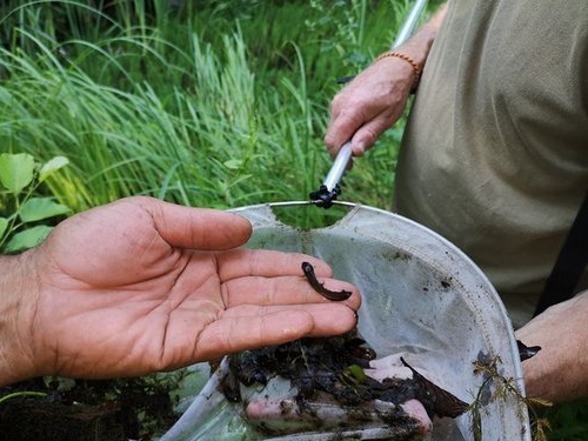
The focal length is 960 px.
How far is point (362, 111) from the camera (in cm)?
135.3
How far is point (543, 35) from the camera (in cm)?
113.2
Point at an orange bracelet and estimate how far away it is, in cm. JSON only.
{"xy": [405, 59], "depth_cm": 143.7}
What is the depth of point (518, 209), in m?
1.241
